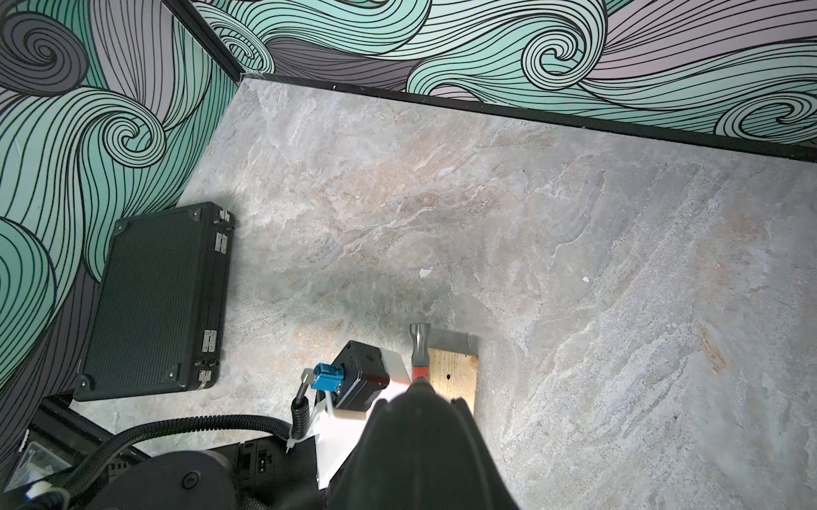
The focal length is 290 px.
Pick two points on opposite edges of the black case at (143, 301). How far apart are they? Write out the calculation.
True span ≈ 21.8 cm
Edges: (100, 296), (223, 311)
Span in the image = √((223 - 100)² + (311 - 296)²) = 124 px
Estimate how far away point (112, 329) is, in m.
0.478
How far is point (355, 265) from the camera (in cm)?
50.3
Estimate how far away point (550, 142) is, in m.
0.513
